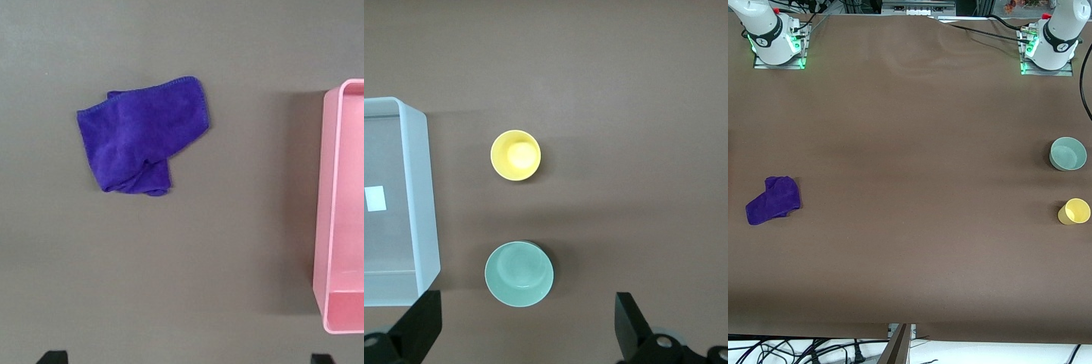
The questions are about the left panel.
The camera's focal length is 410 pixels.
**Question:** What is the lateral distance, with direction, from the gripper tips to the cloth at x=143, y=134?
A. right 89 mm
B. left 89 mm
**Answer:** B.

**Question:** Is the gripper going to be short of the cloth at x=143, y=134 even after moving 300 mm in the direction it points?
A. No
B. Yes
**Answer:** B.

**Question:** gripper cam: up or down to line up with the cloth at x=143, y=134?
A. down
B. up
**Answer:** B.

